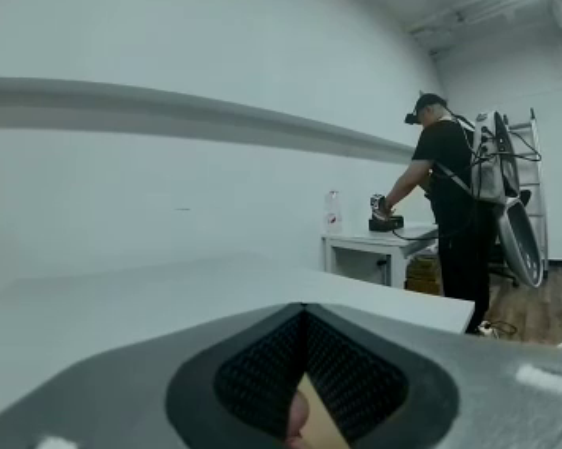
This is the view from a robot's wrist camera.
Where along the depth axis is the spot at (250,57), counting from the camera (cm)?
104.2 cm
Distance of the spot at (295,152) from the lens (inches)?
54.2 in
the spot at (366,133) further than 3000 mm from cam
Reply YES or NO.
NO
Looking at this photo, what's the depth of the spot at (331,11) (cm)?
134.4 cm
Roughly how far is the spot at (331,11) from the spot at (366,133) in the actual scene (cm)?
100.7 cm
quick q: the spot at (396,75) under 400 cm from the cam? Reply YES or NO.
YES
